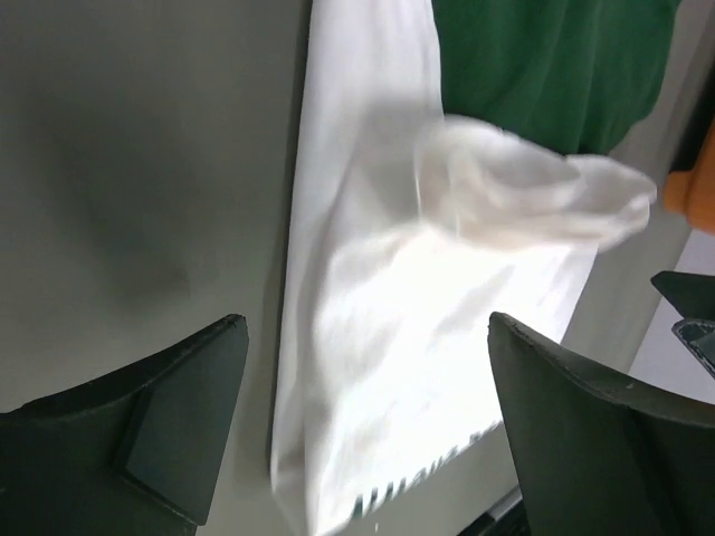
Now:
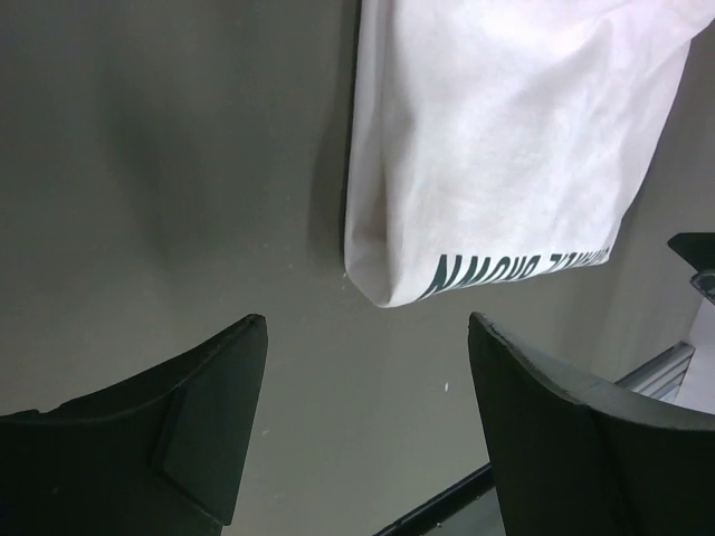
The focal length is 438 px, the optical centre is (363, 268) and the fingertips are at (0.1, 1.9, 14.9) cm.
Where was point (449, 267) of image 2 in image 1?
[365, 501]
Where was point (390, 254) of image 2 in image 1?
[308, 508]
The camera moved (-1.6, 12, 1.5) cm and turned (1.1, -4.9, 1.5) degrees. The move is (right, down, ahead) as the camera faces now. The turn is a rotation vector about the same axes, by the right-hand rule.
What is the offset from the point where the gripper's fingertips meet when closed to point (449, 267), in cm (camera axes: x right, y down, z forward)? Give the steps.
Same point in image 1: (365, 501)
Lens distortion: small
Corrected for the turn = (365, 501) rotated by (-1.1, 4.9, -1.5) degrees = (409, 512)
Disparity in y = 512 - 267 = 245 px
Pixels from centre = 512 - 268 = 244 px
Depth = (focal length * move down - pixels from centre * move ahead) / disparity = (438 * 12 - 244 * 1.5) / 245 = (5256 - 366) / 245 = 4890 / 245 = 20.0 cm
Right of the camera = (x - centre x) * depth / focal length = (449 - 363) * 20.0 / 438 = 3.9 cm
Down from the camera = (y - centre y) * depth / focal length = (267 - 268) * 20.0 / 438 = 0.0 cm
Offset = (right, down, depth) - fingertips = (3.9, 0.0, 20.0) - (0.1, 1.9, 14.9) = (3.8, -1.9, 5.1) cm
Would closing now pinch that exact spot? no
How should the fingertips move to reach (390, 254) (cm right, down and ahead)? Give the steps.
Same point in image 1: (308, 508)
Lens distortion: small
Corrected for the turn = (308, 508) rotated by (-1.1, 4.9, -1.5) degrees = (352, 518)
Disparity in y = 518 - 254 = 264 px
Pixels from centre = 518 - 268 = 250 px
Depth = (focal length * move down - pixels from centre * move ahead) / disparity = (438 * 12 - 250 * 1.5) / 264 = (5256 - 375) / 264 = 4881 / 264 = 18.5 cm
Right of the camera = (x - centre x) * depth / focal length = (390 - 363) * 18.5 / 438 = 1.1 cm
Down from the camera = (y - centre y) * depth / focal length = (254 - 268) * 18.5 / 438 = -0.6 cm
Offset = (right, down, depth) - fingertips = (1.1, -0.6, 18.5) - (0.1, 1.9, 14.9) = (1.0, -2.5, 3.6) cm
Would closing now pinch that exact spot? no
